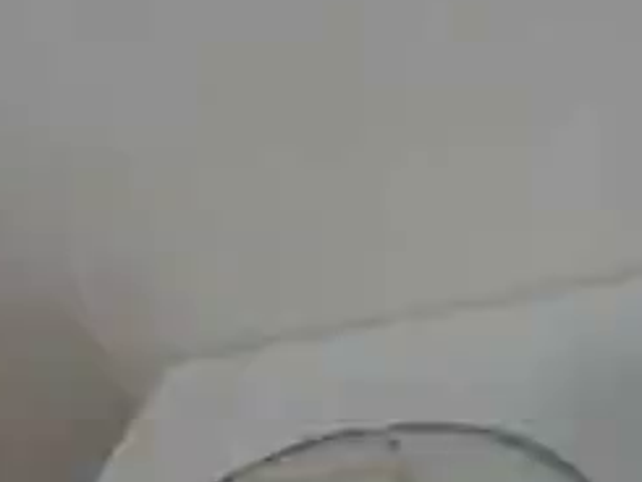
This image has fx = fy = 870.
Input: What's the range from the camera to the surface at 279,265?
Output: 81.1cm
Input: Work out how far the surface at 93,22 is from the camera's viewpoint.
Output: 76.0cm
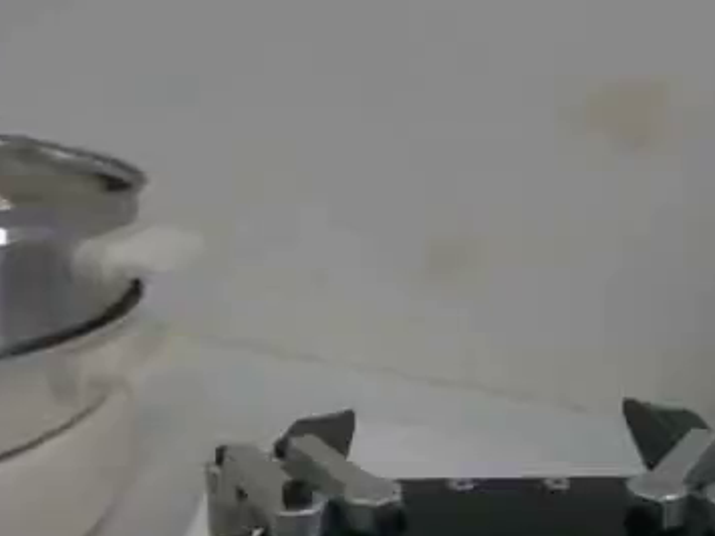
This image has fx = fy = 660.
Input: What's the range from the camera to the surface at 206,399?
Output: 62.7cm
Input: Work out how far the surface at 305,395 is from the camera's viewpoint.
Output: 65.3cm
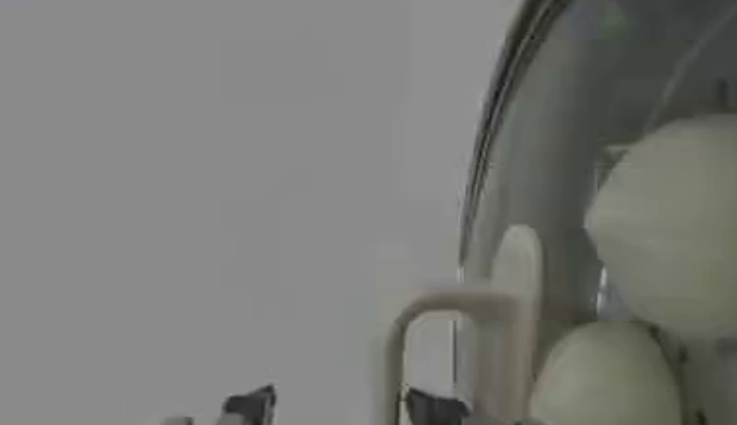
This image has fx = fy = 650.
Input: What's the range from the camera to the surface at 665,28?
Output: 24.2cm
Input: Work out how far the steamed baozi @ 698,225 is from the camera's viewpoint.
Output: 20.8cm
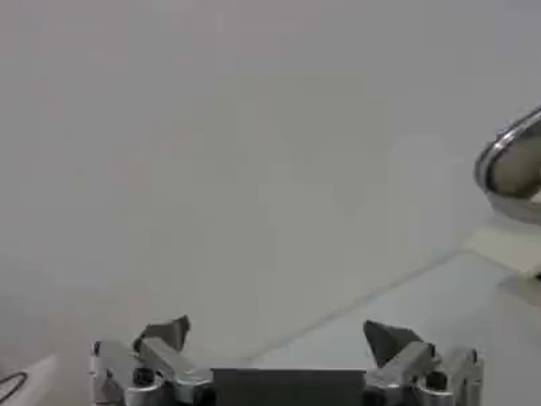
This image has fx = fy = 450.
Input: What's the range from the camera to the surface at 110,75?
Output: 64.1cm
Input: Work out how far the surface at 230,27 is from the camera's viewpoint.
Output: 63.2cm
